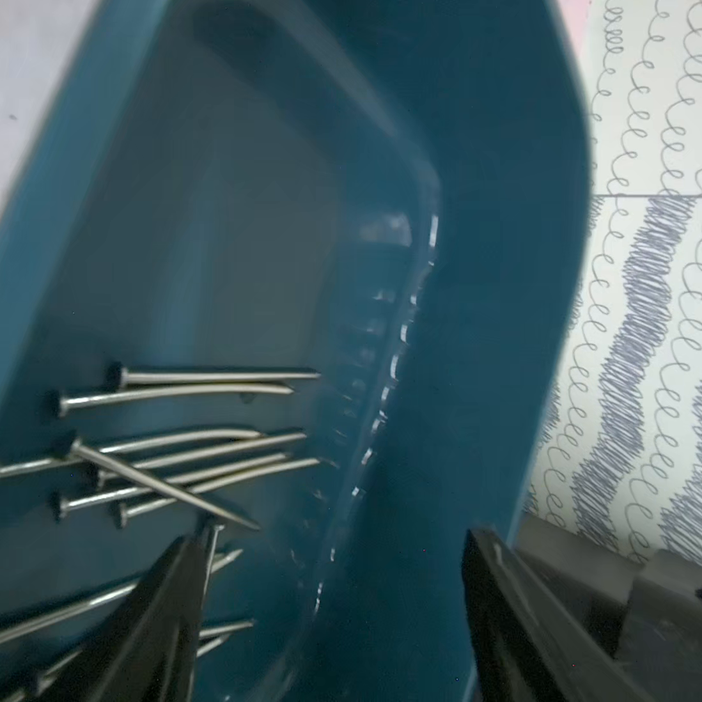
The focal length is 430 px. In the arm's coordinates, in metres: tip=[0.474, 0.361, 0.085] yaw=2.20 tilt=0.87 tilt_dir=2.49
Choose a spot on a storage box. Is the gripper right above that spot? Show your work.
Storage box: pixel (487, 201)
Going straight down, the gripper lands at: (196, 455)
Gap right in the picture ~ 0.114 m
Gap up in the picture ~ 0.070 m
Picture right, in the arm's axes = (cos(yaw), sin(yaw)) = (cos(2.20), sin(2.20)) = (-0.589, 0.808)
Picture up, in the arm's axes = (-sin(yaw), cos(yaw)) = (-0.808, -0.589)
Move = gap right * picture right + gap up * picture up = 0.114 * (-0.589, 0.808) + 0.070 * (-0.808, -0.589) = (-0.124, 0.051) m
New position = tip + move = (0.474, 0.361) + (-0.124, 0.051) = (0.350, 0.412) m
Distance to move = sqrt((-0.124)**2 + 0.051**2) = 0.134 m
Lined up (within 0.02 m)? 0.134 >= 0.02, so no
